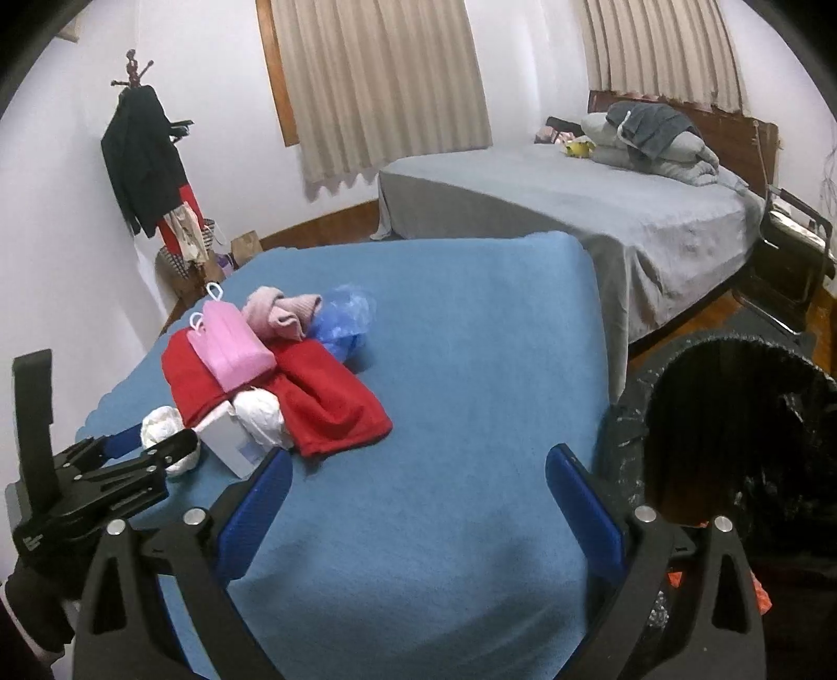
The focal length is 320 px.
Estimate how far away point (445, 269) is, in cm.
37.5
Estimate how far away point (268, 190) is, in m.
1.988
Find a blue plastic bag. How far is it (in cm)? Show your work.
Location: (341, 324)
Endpoints: (318, 312), (367, 331)
Size in pixels = sqrt((367 - 318)^2 + (331 - 312)^2) = 53 px
True size ≈ 3.8 cm
Depth = focal length * true size / size in pixels = 320 * 3.8 / 53 = 22.9 cm
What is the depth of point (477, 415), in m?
0.208
